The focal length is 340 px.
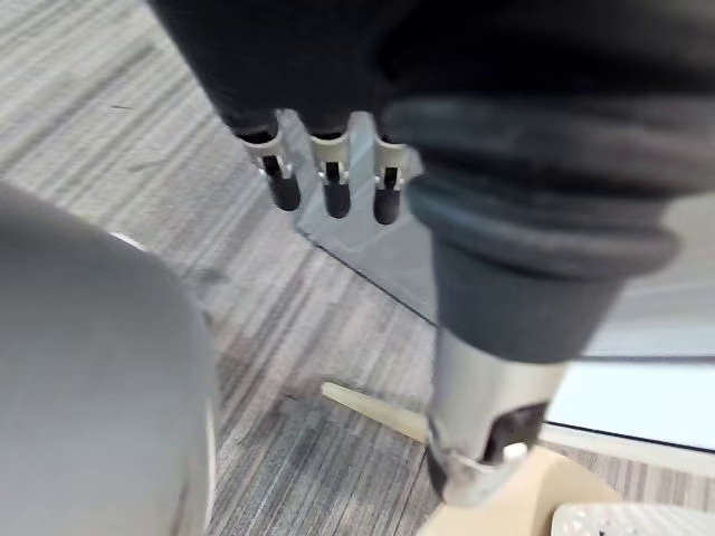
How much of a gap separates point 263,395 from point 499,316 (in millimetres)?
576

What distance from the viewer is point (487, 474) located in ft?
0.30

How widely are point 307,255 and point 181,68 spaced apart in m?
0.41

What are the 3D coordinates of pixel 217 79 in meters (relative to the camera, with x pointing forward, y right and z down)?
(0.060, -0.027, -0.035)

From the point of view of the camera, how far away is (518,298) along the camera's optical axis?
0.187ft

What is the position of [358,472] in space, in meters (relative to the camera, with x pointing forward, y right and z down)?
(0.614, -0.016, 0.359)

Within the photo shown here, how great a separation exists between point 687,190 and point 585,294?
3.5 centimetres

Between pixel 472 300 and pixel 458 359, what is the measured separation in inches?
0.69

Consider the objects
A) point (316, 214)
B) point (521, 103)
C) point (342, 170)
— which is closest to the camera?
point (521, 103)

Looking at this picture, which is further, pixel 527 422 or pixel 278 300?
pixel 278 300

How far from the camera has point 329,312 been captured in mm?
657

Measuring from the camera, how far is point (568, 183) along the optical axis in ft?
0.15

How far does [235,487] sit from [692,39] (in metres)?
0.65

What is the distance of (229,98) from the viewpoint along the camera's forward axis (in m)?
0.07

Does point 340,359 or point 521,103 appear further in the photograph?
point 340,359

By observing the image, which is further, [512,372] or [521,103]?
[512,372]

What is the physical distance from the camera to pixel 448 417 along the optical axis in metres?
0.08

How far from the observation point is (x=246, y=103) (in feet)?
0.22

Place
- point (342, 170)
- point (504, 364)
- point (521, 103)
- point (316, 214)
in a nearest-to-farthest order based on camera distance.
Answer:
1. point (521, 103)
2. point (504, 364)
3. point (342, 170)
4. point (316, 214)

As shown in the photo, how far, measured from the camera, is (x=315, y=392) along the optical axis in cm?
60.9

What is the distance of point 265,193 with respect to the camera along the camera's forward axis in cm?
63.9

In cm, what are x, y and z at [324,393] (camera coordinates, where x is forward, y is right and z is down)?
(60.9, -7.7, 21.2)

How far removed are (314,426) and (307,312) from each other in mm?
203
